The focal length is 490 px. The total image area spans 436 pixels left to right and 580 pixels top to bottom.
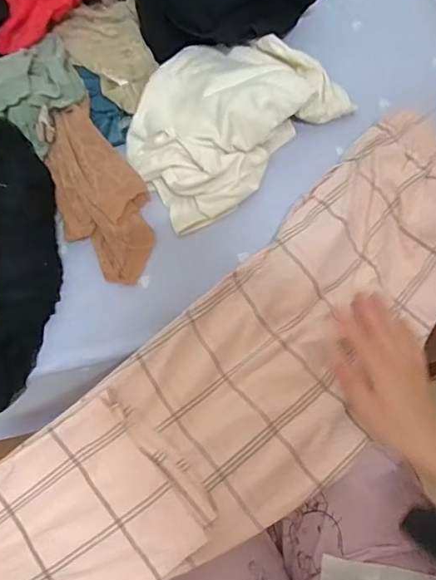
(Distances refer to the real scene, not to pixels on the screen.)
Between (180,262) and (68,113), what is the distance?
20.8 cm

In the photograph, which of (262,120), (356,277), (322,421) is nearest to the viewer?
(322,421)

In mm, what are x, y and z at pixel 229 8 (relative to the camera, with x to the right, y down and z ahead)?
(13, -320, 609)

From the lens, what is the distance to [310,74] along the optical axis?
628mm

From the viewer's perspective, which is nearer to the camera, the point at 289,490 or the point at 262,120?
the point at 289,490

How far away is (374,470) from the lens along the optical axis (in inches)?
18.20

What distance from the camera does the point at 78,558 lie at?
14.58 inches

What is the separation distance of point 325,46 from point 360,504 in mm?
590

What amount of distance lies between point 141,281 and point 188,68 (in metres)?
0.272

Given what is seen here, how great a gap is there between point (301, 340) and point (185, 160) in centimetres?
24.0

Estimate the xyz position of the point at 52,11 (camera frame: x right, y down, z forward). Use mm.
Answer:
(-190, -315, 604)

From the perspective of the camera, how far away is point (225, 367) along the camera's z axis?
0.495m

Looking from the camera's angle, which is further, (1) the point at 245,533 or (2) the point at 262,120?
(2) the point at 262,120

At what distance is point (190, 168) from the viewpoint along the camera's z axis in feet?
1.854

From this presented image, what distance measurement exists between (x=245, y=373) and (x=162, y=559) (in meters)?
0.192

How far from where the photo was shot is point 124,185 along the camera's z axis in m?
0.574

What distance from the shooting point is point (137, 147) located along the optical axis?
1.976ft

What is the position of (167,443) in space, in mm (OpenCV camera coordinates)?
(-48, 148, 451)

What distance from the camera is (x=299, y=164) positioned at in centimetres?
60.4

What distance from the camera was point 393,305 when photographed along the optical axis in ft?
1.701

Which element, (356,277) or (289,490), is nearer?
(289,490)

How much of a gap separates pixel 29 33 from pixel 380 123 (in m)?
0.419

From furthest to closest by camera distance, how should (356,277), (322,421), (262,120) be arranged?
(262,120) → (356,277) → (322,421)
